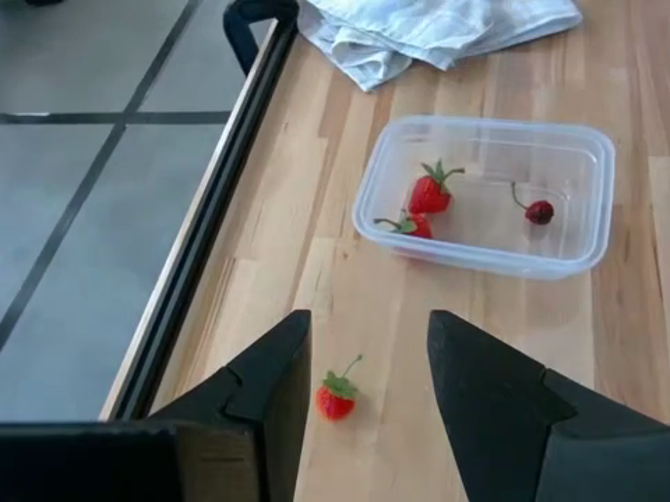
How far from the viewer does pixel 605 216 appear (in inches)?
13.06

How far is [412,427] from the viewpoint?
0.998 feet

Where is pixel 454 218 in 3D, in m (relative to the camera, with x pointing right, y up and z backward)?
(0.100, 0.027, -0.377)

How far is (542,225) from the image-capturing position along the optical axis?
35.4 cm

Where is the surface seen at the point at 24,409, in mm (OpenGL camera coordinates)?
(-979, -500, -1410)

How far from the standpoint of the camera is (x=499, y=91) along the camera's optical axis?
0.43 metres

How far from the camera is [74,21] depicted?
2.66 m

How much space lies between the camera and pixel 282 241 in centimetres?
40.8

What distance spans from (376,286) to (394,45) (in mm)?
268

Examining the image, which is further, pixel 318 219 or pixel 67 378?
pixel 67 378

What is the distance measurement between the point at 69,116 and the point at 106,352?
4.401ft

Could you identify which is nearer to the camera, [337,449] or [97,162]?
[337,449]

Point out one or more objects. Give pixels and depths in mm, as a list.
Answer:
- loose strawberry (334,398): 314 mm
- dark frame rail (215,195): 442 mm

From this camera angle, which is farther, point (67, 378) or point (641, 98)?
point (67, 378)

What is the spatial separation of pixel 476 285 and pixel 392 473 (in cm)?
14.7

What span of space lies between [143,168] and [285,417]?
1.98 meters

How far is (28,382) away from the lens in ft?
4.78

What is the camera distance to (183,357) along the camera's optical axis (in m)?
0.37
